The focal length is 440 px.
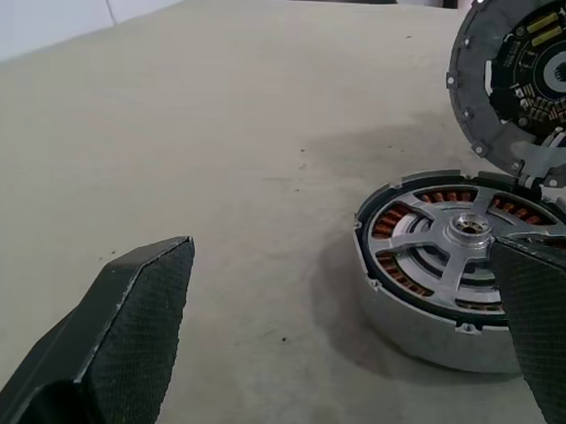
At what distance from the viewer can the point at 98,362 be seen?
2.39 inches

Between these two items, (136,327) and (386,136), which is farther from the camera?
(386,136)

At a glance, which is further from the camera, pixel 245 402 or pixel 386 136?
pixel 386 136

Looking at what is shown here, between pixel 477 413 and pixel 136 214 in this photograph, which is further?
pixel 136 214

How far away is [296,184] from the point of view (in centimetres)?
25.4

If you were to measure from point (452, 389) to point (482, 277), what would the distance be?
3.9 centimetres

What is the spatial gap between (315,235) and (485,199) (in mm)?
79

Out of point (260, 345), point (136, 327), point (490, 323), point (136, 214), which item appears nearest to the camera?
point (136, 327)

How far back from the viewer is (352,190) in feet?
0.797

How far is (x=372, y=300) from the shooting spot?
157 mm

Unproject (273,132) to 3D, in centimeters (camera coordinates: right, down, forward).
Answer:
(-0.7, -5.5, 30.9)

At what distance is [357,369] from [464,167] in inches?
5.75

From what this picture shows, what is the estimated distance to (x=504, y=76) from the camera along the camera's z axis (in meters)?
0.181

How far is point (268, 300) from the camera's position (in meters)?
0.184

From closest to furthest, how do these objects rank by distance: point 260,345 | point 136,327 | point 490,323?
point 136,327, point 490,323, point 260,345

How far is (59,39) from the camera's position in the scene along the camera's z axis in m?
0.597

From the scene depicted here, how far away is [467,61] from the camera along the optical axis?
0.186 metres

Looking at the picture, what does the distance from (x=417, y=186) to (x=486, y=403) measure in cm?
9.3

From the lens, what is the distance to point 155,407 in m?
0.079

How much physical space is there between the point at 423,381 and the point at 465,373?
15 mm

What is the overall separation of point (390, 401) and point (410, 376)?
0.039 feet

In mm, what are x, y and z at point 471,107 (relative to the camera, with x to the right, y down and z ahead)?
(83, -46, 193)

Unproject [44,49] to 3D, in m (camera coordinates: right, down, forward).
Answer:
(-0.304, -0.208, 0.574)
